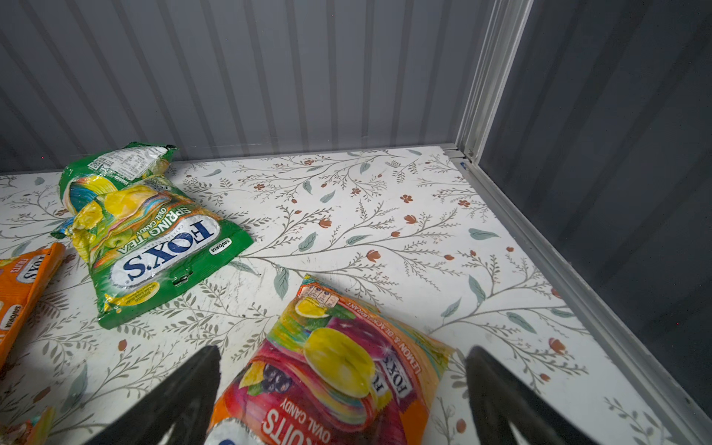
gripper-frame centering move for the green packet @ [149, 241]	190 mm to the left; 38 mm down
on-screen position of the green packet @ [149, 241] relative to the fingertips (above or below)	above
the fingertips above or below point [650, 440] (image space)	above
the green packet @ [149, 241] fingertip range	241 mm
